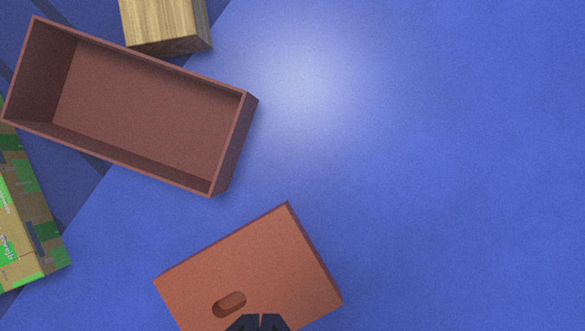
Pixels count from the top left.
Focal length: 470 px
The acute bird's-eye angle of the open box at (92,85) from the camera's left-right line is 20 deg.
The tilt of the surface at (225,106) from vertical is 90 deg.
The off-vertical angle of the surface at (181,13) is 90 deg.
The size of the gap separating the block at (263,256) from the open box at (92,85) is 1.0 inches.
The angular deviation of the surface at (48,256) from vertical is 0 deg.
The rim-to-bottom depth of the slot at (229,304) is 0.6 inches.
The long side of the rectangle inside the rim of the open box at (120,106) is 4.8 inches.
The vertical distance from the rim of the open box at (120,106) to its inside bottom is 1.8 inches.
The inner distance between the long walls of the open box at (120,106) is 2.3 inches.
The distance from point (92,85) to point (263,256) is 6.1 inches.
